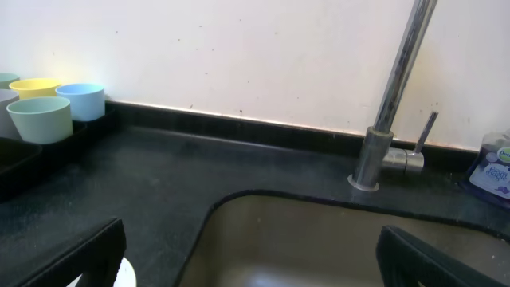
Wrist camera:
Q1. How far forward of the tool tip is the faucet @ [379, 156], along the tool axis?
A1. 10.1 in

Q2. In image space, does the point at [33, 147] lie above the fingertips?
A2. yes

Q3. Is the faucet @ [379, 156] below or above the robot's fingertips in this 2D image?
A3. above

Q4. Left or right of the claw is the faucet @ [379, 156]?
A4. right

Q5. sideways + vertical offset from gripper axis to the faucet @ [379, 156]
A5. right 7.0 in, down 4.7 in

